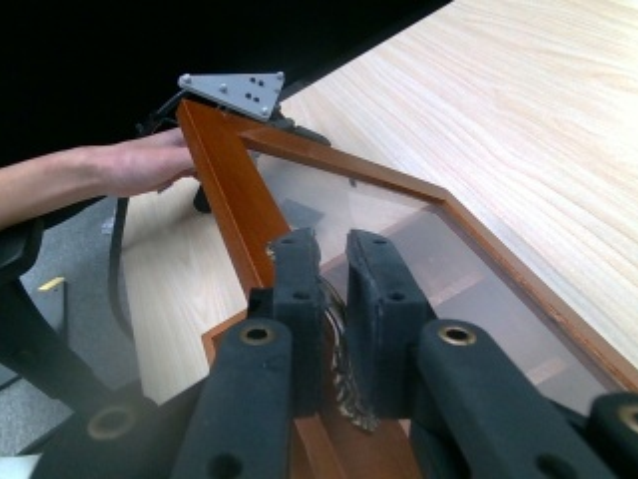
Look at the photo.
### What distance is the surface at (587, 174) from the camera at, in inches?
The depth is 13.9 inches.

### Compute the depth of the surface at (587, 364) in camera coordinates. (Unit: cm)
That's 24.0 centimeters.

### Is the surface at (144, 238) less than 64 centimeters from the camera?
Yes

